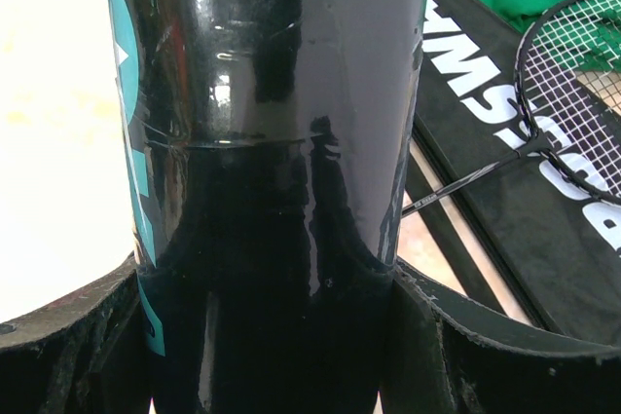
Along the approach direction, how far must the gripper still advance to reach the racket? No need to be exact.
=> 0.26 m
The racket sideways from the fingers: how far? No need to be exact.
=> right 0.30 m
